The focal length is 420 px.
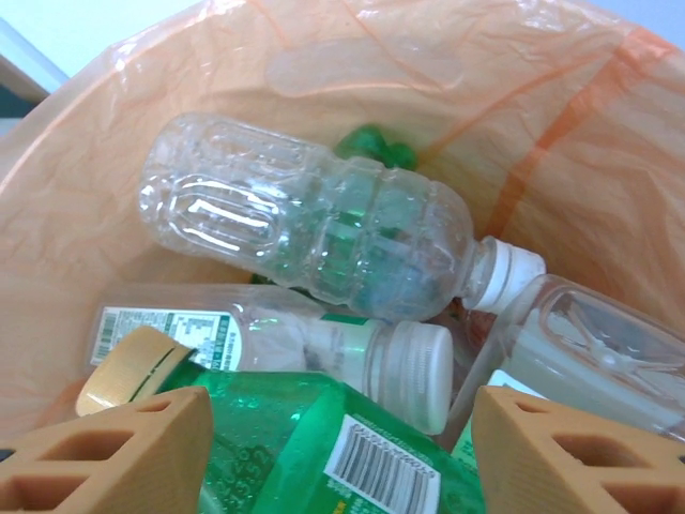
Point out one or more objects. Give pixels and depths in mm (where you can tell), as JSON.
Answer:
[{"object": "labelled clear bottle", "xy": [267, 337]}, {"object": "orange bag", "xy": [557, 118], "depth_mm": 160}, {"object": "clear ribbed bottle", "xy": [322, 230]}, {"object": "green bottle", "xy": [322, 455], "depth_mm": 108}]

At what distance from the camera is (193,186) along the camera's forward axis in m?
0.156

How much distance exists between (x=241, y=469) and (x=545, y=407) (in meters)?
0.077

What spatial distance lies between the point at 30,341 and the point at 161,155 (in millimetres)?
95

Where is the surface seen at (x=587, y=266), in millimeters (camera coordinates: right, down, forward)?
(116, 6, 197)

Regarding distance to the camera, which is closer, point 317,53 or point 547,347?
point 547,347

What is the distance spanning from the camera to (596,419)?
74 millimetres

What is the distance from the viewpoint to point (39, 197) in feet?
0.547

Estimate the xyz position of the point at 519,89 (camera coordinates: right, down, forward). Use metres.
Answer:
(0.070, -0.064, 0.163)

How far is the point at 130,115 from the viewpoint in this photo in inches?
7.02

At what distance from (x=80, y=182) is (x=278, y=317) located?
10.4cm

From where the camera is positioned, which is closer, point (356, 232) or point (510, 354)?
point (510, 354)

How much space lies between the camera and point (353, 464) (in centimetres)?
10.8

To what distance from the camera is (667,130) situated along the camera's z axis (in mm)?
123

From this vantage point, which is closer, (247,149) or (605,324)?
(605,324)

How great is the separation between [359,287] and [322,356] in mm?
29

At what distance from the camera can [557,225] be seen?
0.675 feet

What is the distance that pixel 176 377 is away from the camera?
13.3 cm
